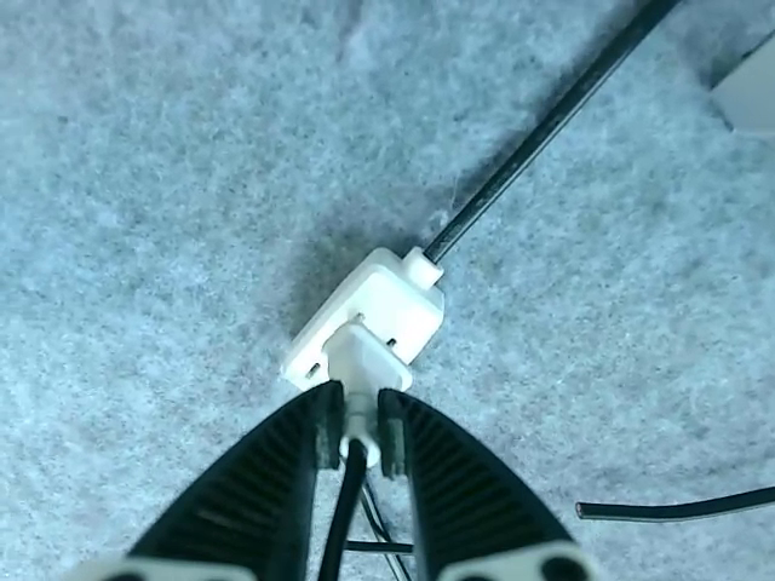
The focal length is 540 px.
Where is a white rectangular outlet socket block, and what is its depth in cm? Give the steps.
Position in the image: (389, 293)
Edge pixels: (331, 295), (411, 361)
Size in pixels = √((411 − 331)² + (361 − 295)²) = 104 px
Actual size ≈ 3.1 cm
Depth = focal length × actual size ÷ size in pixels = 540 × 3.1 ÷ 104 = 16.1 cm
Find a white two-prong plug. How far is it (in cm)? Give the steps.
Position in the image: (361, 341)
Edge pixels: (312, 320), (407, 363)
Size in pixels = √((407 − 312)² + (363 − 320)²) = 104 px
Actual size ≈ 3.1 cm
Depth = focal length × actual size ÷ size in pixels = 540 × 3.1 ÷ 104 = 16.1 cm
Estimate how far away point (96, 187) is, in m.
0.165
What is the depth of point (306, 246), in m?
0.167
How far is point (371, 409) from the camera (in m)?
0.123
